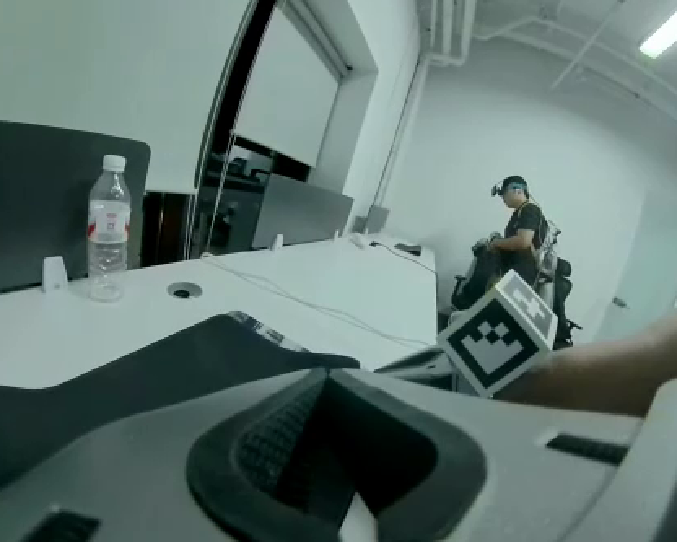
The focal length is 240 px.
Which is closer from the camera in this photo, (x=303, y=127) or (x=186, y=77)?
(x=186, y=77)

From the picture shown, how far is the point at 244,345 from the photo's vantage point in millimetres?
353

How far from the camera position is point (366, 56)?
3.536 feet

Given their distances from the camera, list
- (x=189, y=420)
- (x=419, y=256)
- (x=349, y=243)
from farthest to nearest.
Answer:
(x=419, y=256) → (x=349, y=243) → (x=189, y=420)

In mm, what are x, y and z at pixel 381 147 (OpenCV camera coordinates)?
(379, -1061, 1953)

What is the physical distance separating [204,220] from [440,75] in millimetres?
2886

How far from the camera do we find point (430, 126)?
7.642ft

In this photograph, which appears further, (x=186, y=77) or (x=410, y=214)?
(x=410, y=214)

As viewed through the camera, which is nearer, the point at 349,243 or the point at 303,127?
the point at 303,127

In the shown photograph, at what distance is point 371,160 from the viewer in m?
1.780

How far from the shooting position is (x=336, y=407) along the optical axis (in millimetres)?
97

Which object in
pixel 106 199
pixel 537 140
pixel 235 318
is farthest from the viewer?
pixel 537 140

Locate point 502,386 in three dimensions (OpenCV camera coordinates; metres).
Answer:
(0.128, 0.092, 0.167)

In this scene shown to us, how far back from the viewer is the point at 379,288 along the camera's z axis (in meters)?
0.818

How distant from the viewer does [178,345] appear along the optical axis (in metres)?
0.297

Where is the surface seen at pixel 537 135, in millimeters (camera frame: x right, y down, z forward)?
(2163, -1407, 2019)

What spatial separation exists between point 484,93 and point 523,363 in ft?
10.178

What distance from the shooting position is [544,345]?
0.506 ft

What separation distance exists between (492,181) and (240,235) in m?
2.541

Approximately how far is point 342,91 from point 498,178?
1931 mm

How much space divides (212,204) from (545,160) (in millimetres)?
3106

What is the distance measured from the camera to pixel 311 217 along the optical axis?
1.013 metres

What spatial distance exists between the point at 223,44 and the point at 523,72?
124.30 inches
